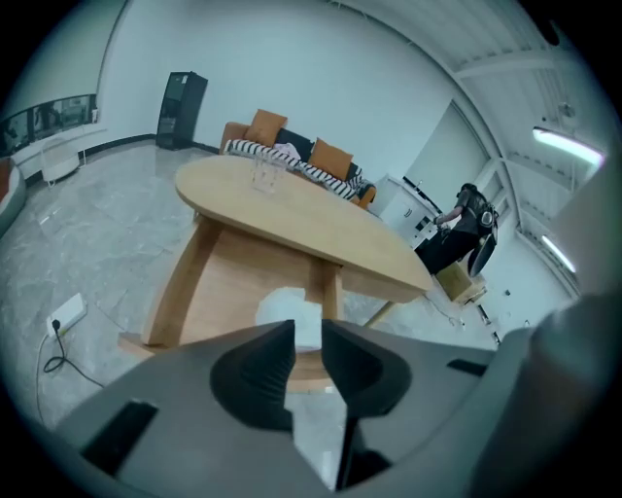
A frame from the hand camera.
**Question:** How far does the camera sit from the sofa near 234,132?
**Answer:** 118 cm

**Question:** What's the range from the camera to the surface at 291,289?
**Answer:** 28 cm

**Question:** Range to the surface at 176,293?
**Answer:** 21 cm

